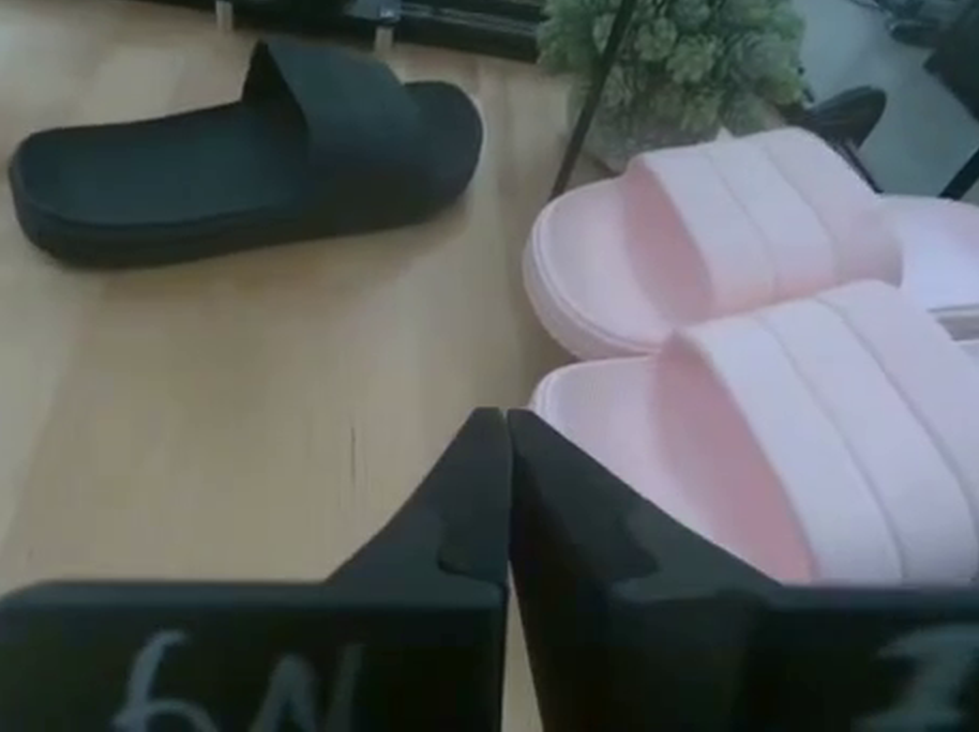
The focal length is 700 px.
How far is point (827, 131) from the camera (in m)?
0.49
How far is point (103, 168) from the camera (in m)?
0.31
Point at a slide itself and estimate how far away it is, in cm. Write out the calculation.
Pixel: (337, 155)
Endpoints: (11, 183), (476, 110)
Size in the image = sqrt((476 - 11)^2 + (183 - 110)^2) = 471 px
Actual size: about 22.9 cm
Depth = focal length * actual size / size in the image = 700 * 22.9 / 471 = 34.0 cm
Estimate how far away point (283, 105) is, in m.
0.34
